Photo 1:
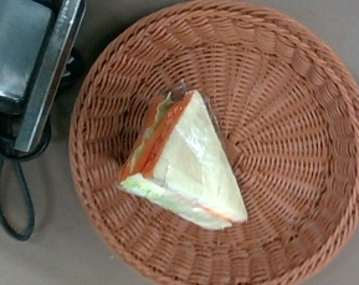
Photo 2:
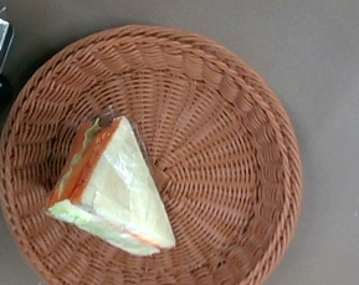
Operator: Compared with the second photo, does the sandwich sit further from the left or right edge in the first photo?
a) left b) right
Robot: a) left
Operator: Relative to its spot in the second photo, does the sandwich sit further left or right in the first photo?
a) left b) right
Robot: b) right
